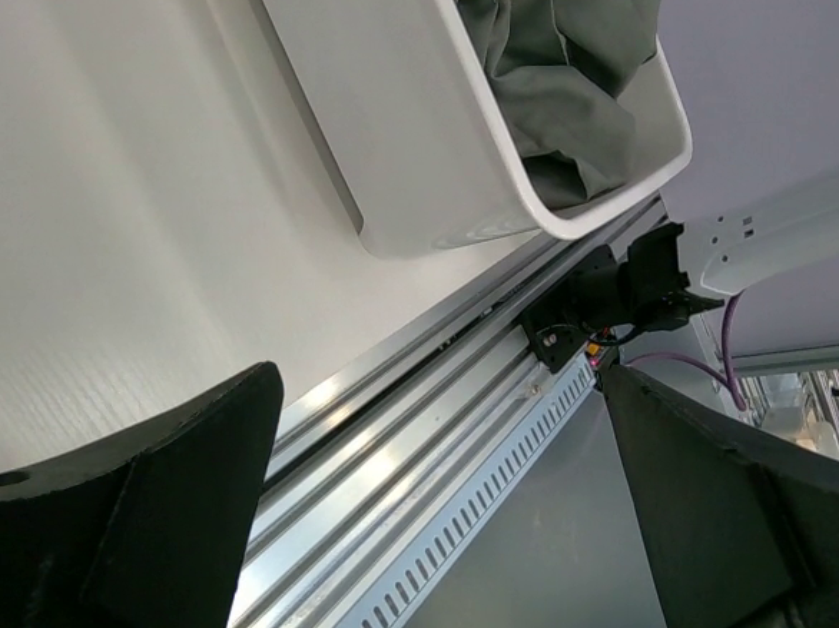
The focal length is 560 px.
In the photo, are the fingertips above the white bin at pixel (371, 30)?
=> no
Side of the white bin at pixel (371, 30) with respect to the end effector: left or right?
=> left
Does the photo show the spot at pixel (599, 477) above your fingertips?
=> no
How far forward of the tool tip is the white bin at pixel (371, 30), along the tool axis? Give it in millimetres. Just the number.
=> 240
